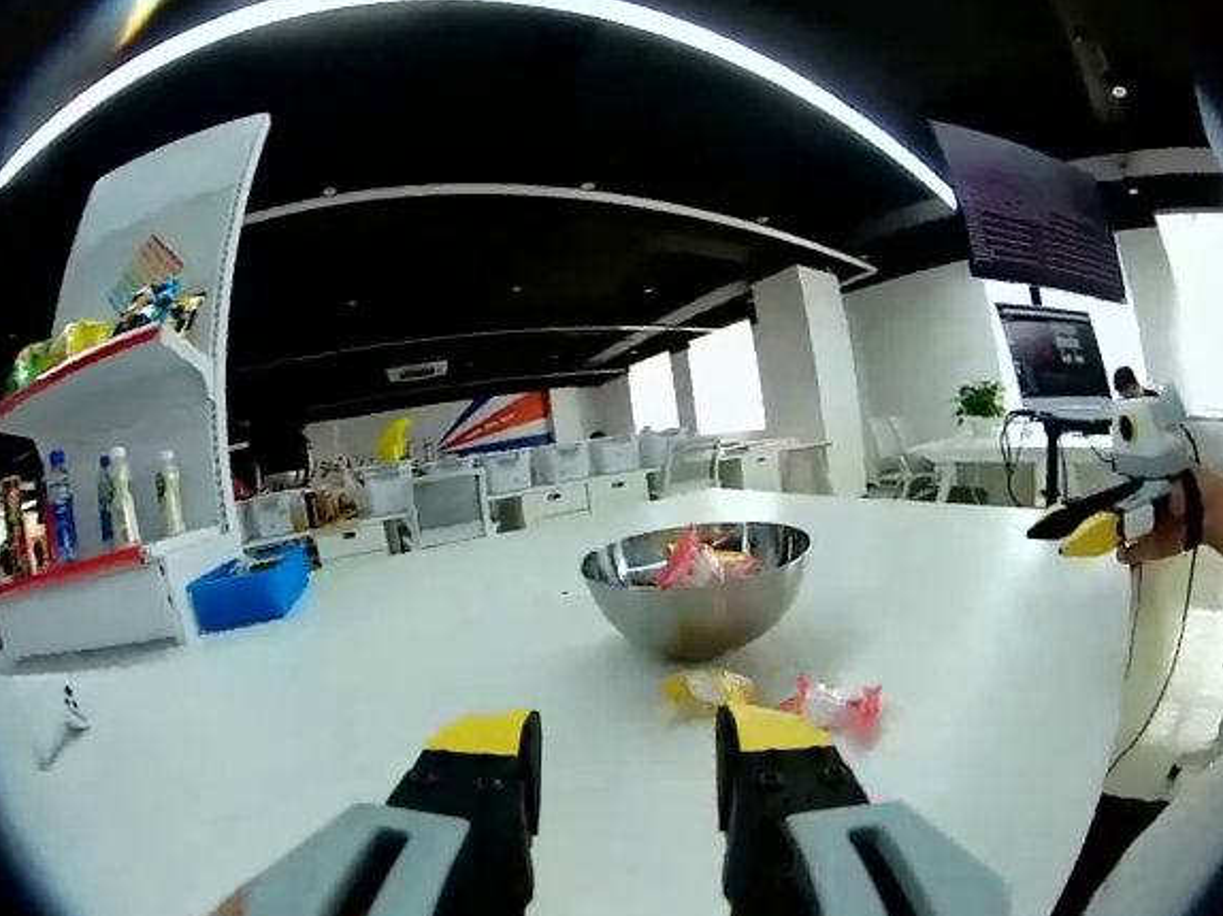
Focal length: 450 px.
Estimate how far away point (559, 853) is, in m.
0.168
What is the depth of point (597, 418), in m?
6.254
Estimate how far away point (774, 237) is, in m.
3.402
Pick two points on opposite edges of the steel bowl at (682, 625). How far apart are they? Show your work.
True span ≈ 15.2 cm
Opposite edges: (595, 599), (797, 587)
Span in pixels = √((797 - 595)² + (599 - 587)²) = 202 px
